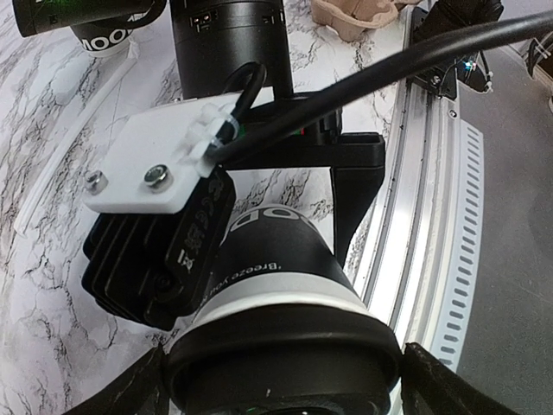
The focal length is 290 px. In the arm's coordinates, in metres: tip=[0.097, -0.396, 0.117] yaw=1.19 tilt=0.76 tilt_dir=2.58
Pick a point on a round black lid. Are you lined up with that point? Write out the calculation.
Round black lid: pixel (285, 341)
Where the gripper would land, going straight down: (284, 365)
Error right in the picture ~ -0.005 m
Error up in the picture ~ 0.012 m
Picture right, in the arm's axes = (cos(yaw), sin(yaw)) = (cos(1.19), sin(1.19)) = (0.372, 0.928)
Picture up, in the arm's axes = (-sin(yaw), cos(yaw)) = (-0.928, 0.372)
Move = error right * picture right + error up * picture up = -0.005 * (0.372, 0.928) + 0.012 * (-0.928, 0.372) = (-0.013, 0.000) m
Target = tip + move = (0.097, -0.396) + (-0.013, 0.000) = (0.084, -0.396) m
Distance to move = sqrt((-0.013)**2 + 0.000**2) = 0.013 m
Lined up (within 0.02 m)? 0.013 < 0.02, so yes
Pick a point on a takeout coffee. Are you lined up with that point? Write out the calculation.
Takeout coffee: pixel (276, 259)
Where the gripper would land, going straight down: (284, 365)
Error right in the picture ~ -0.003 m
Error up in the picture ~ 0.037 m
Picture right, in the arm's axes = (cos(yaw), sin(yaw)) = (cos(1.19), sin(1.19)) = (0.372, 0.928)
Picture up, in the arm's axes = (-sin(yaw), cos(yaw)) = (-0.928, 0.372)
Move = error right * picture right + error up * picture up = -0.003 * (0.372, 0.928) + 0.037 * (-0.928, 0.372) = (-0.035, 0.011) m
Target = tip + move = (0.097, -0.396) + (-0.035, 0.011) = (0.062, -0.385) m
Distance to move = sqrt((-0.035)**2 + 0.011**2) = 0.037 m
Lined up (within 0.02 m)? 0.037 >= 0.02, so no
